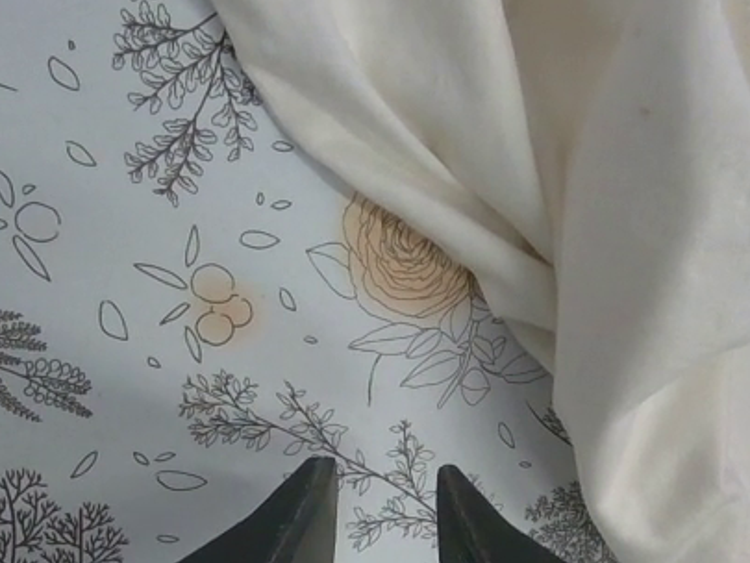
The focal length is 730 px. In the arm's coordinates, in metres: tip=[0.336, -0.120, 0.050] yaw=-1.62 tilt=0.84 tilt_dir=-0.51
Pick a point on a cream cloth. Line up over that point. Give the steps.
Cream cloth: at (643, 130)
Going straight down, the gripper lands at: (323, 447)
Error right in the picture ≈ 0.040 m
Error up in the picture ≈ 0.068 m
Picture right, in the arm's axes = (cos(yaw), sin(yaw)) = (cos(-1.62), sin(-1.62)) = (-0.049, -0.999)
Picture up, in the arm's axes = (-sin(yaw), cos(yaw)) = (0.999, -0.049)
Move = error right * picture right + error up * picture up = 0.040 * (-0.049, -0.999) + 0.068 * (0.999, -0.049) = (0.066, -0.043) m
Goal = tip + move = (0.336, -0.120) + (0.066, -0.043) = (0.402, -0.163) m
Length of the move = sqrt(0.066^2 + (-0.043)^2) = 0.079 m
Lined up already (within 0.02 m)? 0.079 >= 0.02, so no
